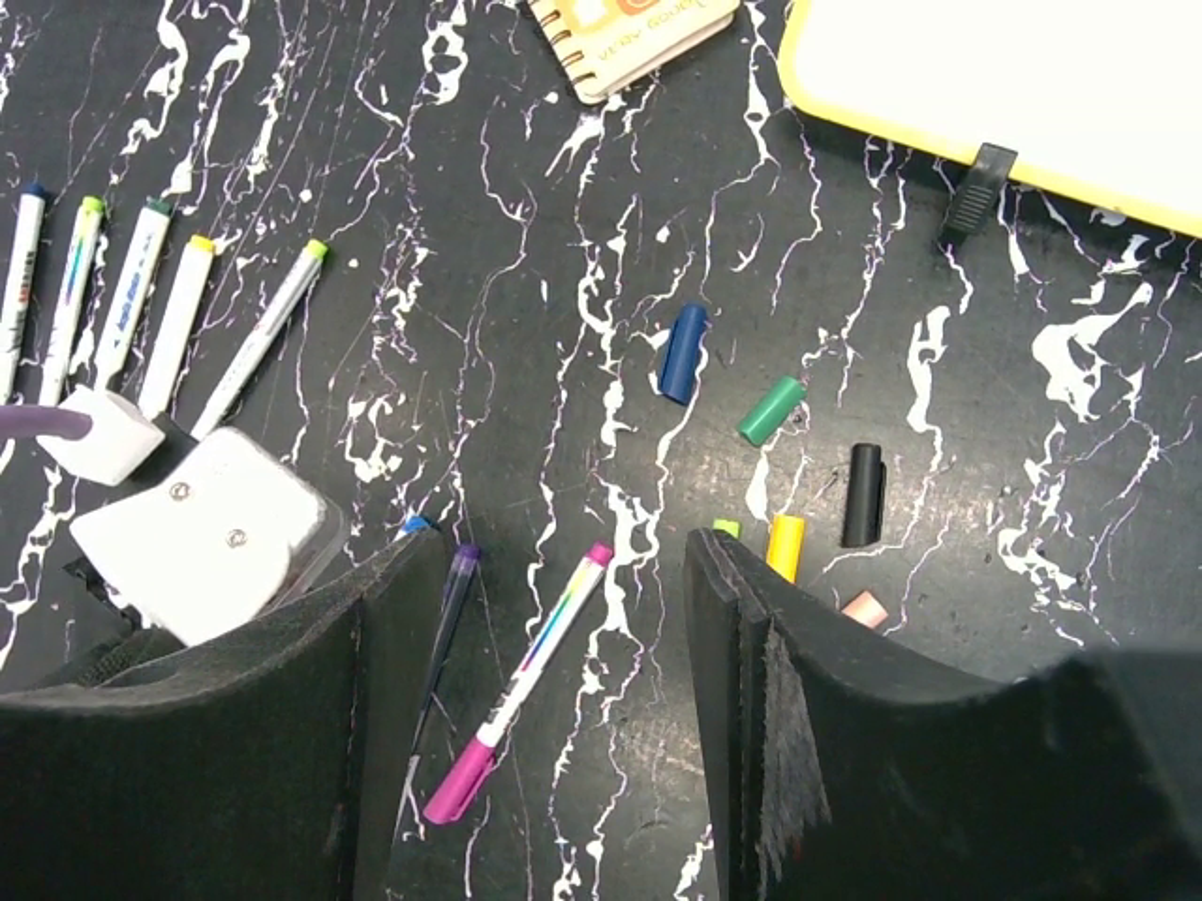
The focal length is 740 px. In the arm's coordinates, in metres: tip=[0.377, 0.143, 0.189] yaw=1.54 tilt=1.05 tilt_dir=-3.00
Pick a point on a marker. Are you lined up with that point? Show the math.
Marker: at (474, 764)
Spot straight below the gripper: (682, 553)
Offset right in the picture ≈ -0.090 m
Offset up in the picture ≈ -0.090 m
Picture right, in the arm's axes = (cos(yaw), sin(yaw)) = (cos(1.54), sin(1.54)) = (0.031, 1.000)
Picture up, in the arm's axes = (-sin(yaw), cos(yaw)) = (-1.000, 0.031)
Move = offset right × picture right + offset up × picture up = -0.090 × (0.031, 1.000) + (-0.090) × (-1.000, 0.031) = (0.087, -0.093) m
New position = tip + move = (0.377, 0.143) + (0.087, -0.093) = (0.464, 0.050) m
Length of the move = √(0.087² + (-0.093)²) = 0.127 m
Lined up (within 0.02 m)? 0.127 ≥ 0.02, so no
